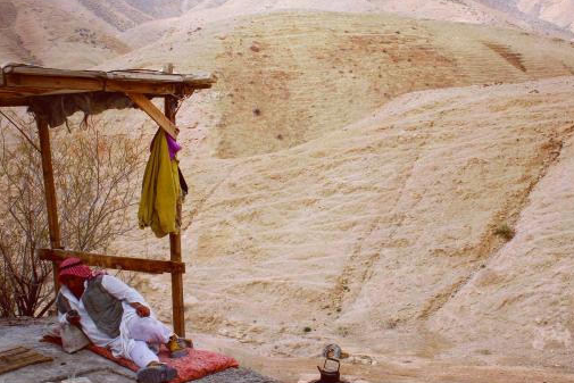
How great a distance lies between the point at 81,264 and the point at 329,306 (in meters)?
4.35

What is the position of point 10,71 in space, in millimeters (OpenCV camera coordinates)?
(-2108, -924, 5558)

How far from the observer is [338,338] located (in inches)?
374

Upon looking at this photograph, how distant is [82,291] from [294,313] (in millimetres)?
4126

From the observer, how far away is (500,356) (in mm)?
8262

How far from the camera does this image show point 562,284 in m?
8.94

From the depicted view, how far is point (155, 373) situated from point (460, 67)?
17.8 metres

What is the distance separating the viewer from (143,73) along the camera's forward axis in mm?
6549

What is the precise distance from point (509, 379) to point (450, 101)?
8344mm

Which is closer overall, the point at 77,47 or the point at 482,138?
the point at 482,138

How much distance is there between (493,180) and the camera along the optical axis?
11.3m

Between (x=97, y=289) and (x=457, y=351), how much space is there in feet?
14.0

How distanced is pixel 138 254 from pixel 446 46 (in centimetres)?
1374

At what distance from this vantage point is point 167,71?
7.19 m

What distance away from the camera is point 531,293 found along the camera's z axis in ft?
29.6

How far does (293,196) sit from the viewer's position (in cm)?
1319

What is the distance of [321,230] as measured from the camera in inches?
474

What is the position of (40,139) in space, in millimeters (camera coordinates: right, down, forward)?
(-2613, -560, 7741)

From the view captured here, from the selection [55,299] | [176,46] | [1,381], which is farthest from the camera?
[176,46]

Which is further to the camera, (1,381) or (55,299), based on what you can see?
(55,299)

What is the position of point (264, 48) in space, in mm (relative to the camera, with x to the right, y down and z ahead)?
(-689, -4374, 21936)

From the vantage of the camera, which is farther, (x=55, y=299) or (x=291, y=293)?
(x=291, y=293)

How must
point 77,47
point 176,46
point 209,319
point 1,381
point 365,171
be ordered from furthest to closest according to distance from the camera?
1. point 77,47
2. point 176,46
3. point 365,171
4. point 209,319
5. point 1,381
